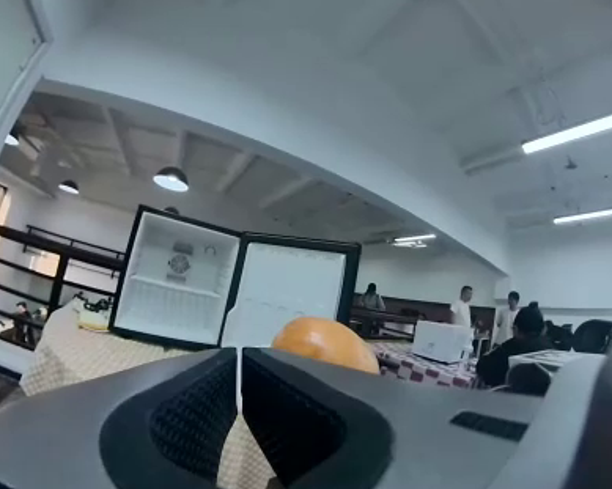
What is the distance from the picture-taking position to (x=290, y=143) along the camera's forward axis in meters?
1.98

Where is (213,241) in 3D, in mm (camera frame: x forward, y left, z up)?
(953, 390, 11)

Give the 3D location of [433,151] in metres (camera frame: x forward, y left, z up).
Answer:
(3.253, -1.865, 1.274)

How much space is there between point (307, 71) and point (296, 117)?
2.100ft

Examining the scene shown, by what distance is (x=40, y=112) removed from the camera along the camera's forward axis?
7.446ft

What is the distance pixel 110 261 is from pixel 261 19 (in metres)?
2.73

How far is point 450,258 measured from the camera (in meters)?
5.16

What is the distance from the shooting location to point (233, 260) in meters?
0.88

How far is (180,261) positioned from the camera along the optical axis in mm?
951

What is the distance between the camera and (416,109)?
3018mm

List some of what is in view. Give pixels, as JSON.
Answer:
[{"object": "small fridge", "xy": [181, 294]}]

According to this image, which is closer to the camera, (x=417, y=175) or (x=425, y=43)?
(x=425, y=43)

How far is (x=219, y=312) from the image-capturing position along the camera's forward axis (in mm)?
855

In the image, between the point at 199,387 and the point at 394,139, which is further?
the point at 394,139

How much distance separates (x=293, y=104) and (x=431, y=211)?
2227 millimetres

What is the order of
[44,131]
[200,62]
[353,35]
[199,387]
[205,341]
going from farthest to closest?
[44,131] > [353,35] > [200,62] > [205,341] > [199,387]

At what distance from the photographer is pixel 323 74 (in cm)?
227.5

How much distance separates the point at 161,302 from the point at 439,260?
562.3 centimetres
